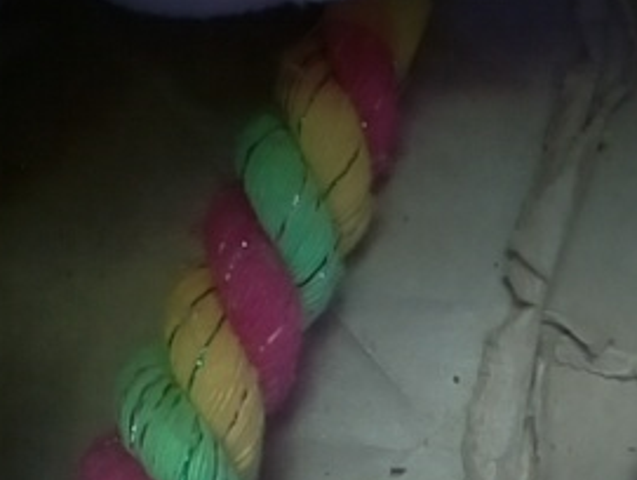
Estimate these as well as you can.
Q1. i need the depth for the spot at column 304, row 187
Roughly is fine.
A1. 10 cm

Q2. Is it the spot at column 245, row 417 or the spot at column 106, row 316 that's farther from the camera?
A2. the spot at column 106, row 316

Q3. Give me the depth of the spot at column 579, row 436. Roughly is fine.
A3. 11 cm

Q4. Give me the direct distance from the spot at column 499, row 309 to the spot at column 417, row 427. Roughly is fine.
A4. 2 cm

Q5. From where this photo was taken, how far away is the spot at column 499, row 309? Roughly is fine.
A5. 11 cm

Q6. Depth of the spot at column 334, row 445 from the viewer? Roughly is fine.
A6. 11 cm

